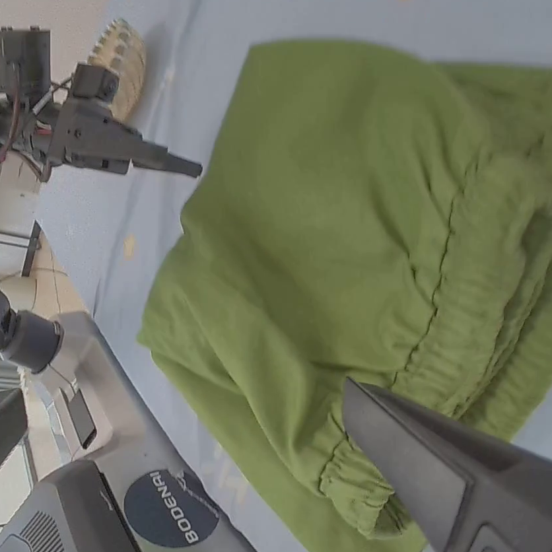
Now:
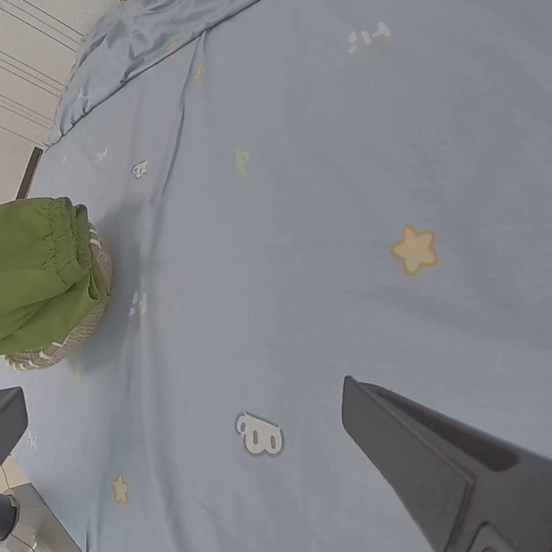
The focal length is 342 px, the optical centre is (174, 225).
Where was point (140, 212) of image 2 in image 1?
[181, 0]
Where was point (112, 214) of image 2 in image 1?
[160, 20]
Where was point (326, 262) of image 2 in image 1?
[329, 1]
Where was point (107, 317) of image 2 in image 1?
[142, 99]
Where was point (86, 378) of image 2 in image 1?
hidden
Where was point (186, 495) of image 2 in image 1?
[178, 233]
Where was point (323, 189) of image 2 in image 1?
out of view
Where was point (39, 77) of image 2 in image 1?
out of view
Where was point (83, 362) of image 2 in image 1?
hidden
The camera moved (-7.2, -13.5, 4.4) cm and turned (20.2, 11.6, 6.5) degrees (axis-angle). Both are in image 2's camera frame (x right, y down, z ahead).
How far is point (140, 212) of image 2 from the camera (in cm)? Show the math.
Match in image 1: (181, 0)
Lens distortion: too large to triangulate
Depth: about 54.0 cm
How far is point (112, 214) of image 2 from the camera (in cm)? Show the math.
Match in image 1: (160, 20)
Lens distortion: too large to triangulate
Depth: about 61.2 cm
